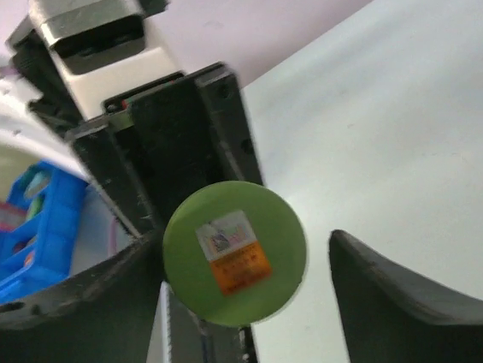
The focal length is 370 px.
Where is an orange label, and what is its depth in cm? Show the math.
Pixel: (241, 268)
Edges: (217, 280), (265, 257)
Apparent size = sqrt((265 - 217)^2 + (280 - 257)^2) = 53 px
Real size: about 1.8 cm
Distance = focal length * real size / apparent size = 370 * 1.8 / 53 = 12.6 cm
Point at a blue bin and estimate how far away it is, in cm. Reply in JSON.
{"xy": [9, 279], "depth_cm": 69.6}
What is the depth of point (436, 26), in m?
0.539
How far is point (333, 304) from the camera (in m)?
0.420
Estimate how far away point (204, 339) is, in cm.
48.8
